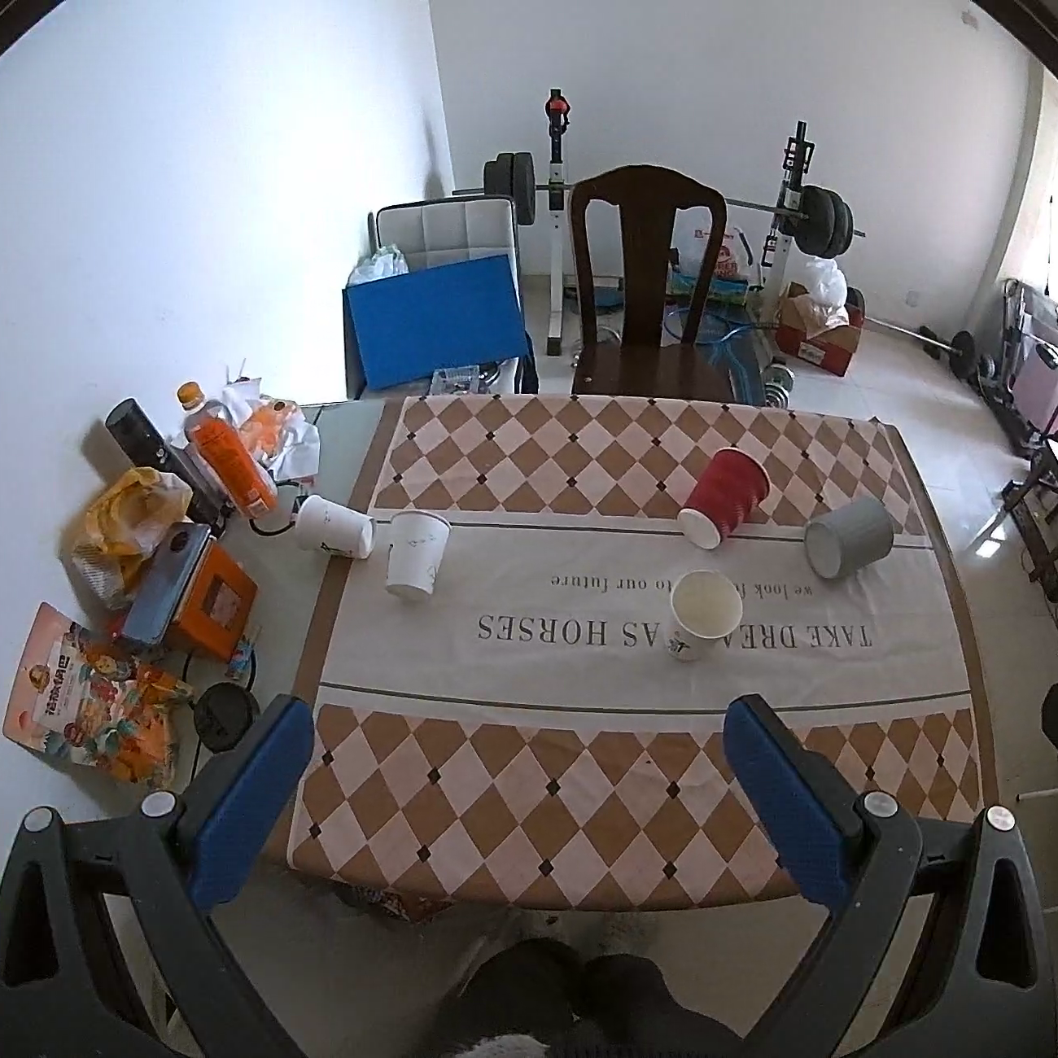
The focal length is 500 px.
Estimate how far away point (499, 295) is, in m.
1.190
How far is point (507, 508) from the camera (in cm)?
64.8
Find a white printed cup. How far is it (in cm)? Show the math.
Position in the image: (419, 538)
Edge pixels: (414, 601), (421, 512)
Apparent size = √((421 - 414)² + (601 - 512)²) = 89 px
Real size ≈ 10.2 cm
Depth = focal length · real size / apparent size = 500 · 10.2 / 89 = 57.3 cm
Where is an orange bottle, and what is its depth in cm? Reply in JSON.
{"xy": [211, 431], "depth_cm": 52.6}
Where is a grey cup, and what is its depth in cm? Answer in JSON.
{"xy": [848, 538], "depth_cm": 49.8}
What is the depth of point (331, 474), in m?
0.707
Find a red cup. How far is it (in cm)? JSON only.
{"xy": [731, 487], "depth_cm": 55.4}
